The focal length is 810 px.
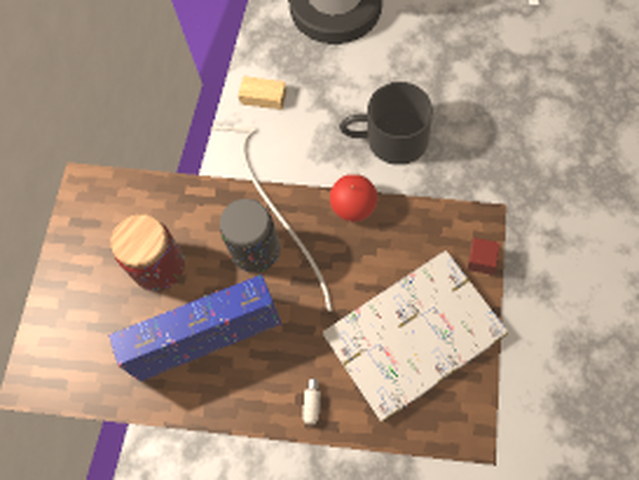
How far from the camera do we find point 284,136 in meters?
1.085

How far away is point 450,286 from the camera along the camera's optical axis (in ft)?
3.217

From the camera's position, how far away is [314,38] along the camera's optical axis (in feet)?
3.701

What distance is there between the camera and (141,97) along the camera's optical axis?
177.6cm

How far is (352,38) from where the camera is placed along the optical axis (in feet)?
3.680

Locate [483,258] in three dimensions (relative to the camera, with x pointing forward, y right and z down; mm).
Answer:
(971, 199, 23)

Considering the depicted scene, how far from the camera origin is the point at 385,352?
3.143ft

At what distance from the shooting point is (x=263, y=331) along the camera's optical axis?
3.245ft

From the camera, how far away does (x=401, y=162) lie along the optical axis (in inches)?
41.42

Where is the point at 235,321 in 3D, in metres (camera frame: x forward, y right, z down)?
(0.916, -0.093, 0.091)
